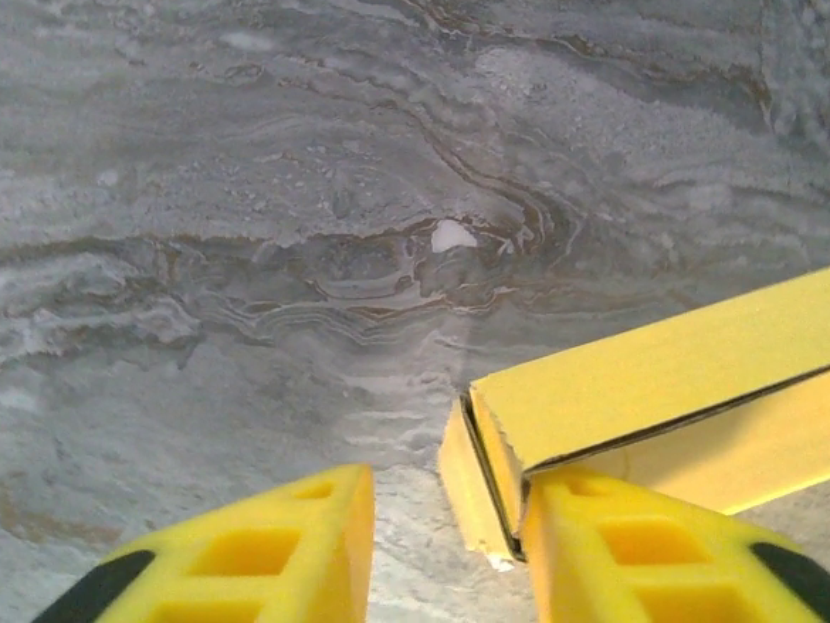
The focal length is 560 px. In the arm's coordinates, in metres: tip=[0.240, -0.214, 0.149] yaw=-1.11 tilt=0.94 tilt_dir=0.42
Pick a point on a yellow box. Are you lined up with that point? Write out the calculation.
Yellow box: at (724, 406)
Where the gripper would land if lowered vertically: (433, 542)
Gap right in the picture ≈ 0.042 m
Gap up in the picture ≈ 0.010 m
Picture right, in the arm's axes = (cos(yaw), sin(yaw)) = (cos(-1.11), sin(-1.11)) = (0.445, -0.896)
Picture up, in the arm's axes = (-sin(yaw), cos(yaw)) = (0.896, 0.445)
Move = gap right · picture right + gap up · picture up = 0.042 · (0.445, -0.896) + 0.010 · (0.896, 0.445) = (0.028, -0.033) m
New position = tip + move = (0.240, -0.214) + (0.028, -0.033) = (0.268, -0.247) m
Length of the move = √(0.028² + (-0.033)²) = 0.043 m
Lined up (within 0.02 m)? 0.043 ≥ 0.02, so no
